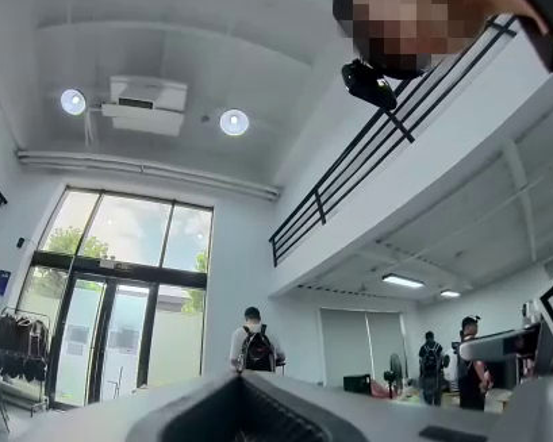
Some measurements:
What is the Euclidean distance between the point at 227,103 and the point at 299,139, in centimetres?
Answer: 173 cm
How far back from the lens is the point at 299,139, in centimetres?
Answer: 394 cm
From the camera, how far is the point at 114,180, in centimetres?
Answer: 359 cm
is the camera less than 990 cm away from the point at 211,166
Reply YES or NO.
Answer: YES
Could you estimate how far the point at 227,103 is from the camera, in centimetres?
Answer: 416 cm
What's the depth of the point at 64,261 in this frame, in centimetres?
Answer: 246 cm
